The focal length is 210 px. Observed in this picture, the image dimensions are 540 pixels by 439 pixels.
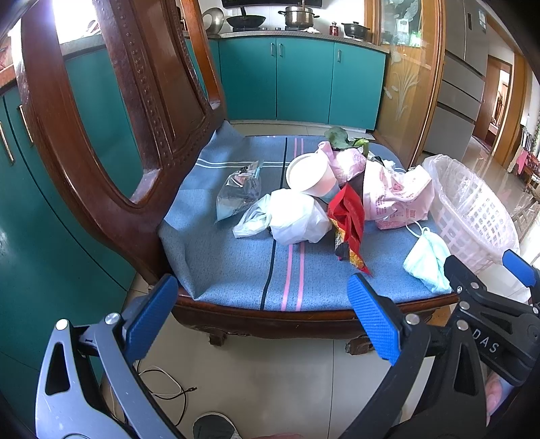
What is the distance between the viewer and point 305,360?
48.4 cm

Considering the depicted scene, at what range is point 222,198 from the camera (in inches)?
10.44

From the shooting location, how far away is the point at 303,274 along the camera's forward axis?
22.3 cm

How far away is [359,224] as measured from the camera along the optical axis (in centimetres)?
21.3

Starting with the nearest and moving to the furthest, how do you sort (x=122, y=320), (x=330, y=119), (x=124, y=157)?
(x=122, y=320) < (x=124, y=157) < (x=330, y=119)

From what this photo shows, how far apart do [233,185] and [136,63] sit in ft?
0.653

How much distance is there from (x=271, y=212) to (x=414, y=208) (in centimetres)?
21.5

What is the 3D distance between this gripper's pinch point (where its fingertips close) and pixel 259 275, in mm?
98

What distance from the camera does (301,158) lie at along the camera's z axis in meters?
0.239

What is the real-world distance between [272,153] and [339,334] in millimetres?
348

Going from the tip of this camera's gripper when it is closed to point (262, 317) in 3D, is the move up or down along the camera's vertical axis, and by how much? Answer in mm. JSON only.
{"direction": "down", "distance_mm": 68}

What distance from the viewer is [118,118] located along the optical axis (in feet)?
1.587

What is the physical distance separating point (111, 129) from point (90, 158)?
52.1cm

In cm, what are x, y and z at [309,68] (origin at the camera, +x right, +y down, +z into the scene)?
(34.9, -108.8, 120.6)

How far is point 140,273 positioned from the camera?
0.197m

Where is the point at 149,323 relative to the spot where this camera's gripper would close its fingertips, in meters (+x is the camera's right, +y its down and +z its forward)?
(-0.048, 0.011, -0.060)

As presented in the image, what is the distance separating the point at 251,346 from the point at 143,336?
22.20 inches

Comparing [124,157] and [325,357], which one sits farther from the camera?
[124,157]

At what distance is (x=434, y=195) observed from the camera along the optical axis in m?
0.231

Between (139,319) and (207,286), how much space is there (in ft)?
0.477

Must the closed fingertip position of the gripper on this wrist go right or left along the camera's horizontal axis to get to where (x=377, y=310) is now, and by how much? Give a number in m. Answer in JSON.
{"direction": "right", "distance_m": 0.051}

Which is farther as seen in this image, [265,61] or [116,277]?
[265,61]

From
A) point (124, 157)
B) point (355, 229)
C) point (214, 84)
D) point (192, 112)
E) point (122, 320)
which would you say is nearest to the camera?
point (122, 320)

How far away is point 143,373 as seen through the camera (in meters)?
0.433

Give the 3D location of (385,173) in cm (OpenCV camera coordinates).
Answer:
(15.8, -5.7, 22.7)

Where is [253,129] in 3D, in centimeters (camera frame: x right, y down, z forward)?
(-6.1, -67.6, 150.5)

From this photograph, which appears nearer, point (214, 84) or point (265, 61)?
point (214, 84)
